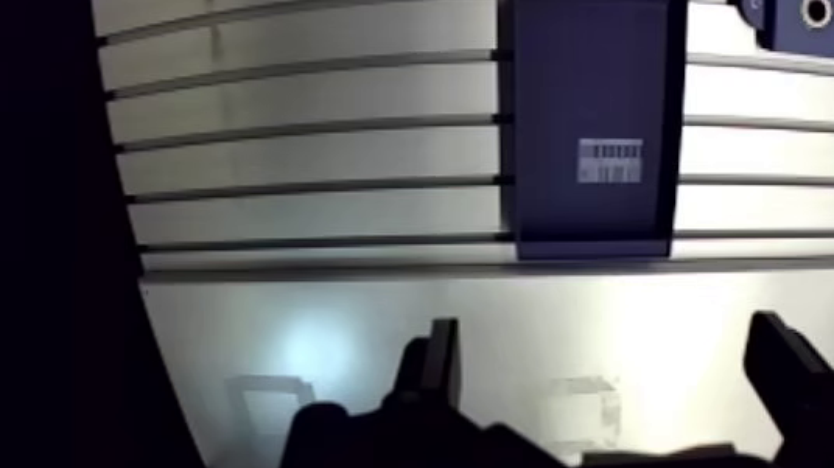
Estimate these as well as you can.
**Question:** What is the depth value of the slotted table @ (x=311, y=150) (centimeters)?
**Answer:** Close to 46.1 centimeters.

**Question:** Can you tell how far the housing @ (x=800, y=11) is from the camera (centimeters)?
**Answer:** Maybe 38.6 centimeters.

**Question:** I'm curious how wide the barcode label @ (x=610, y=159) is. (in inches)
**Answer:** Something like 1.4 inches.

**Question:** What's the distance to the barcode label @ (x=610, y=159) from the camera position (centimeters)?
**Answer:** Roughly 45.9 centimeters from the viewpoint.

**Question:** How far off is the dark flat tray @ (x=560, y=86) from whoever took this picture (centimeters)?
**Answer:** It's about 43.4 centimeters away.

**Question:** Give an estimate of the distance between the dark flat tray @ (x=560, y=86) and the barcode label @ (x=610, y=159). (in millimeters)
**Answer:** About 71 millimeters apart.

